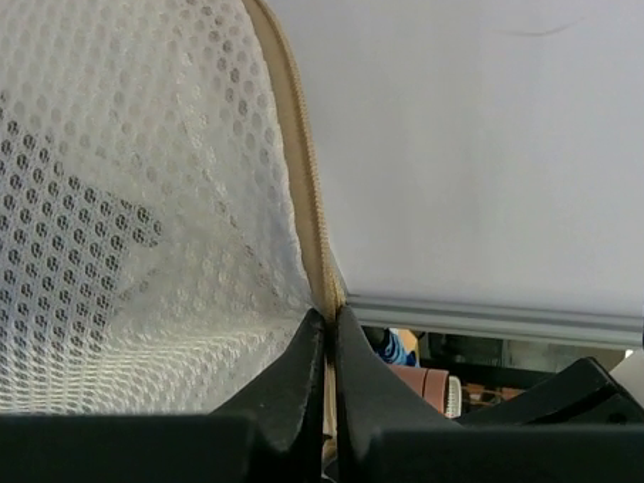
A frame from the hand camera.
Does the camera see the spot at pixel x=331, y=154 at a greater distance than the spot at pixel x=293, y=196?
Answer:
Yep
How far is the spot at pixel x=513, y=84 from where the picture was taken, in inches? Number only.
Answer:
17.5
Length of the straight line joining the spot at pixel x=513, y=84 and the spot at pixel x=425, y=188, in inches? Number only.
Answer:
5.9
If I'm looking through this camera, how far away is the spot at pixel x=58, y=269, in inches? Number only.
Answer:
6.2
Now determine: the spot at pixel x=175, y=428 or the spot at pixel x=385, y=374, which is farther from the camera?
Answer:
spot at pixel x=385, y=374
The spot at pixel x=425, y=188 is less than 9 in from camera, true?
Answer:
Nope
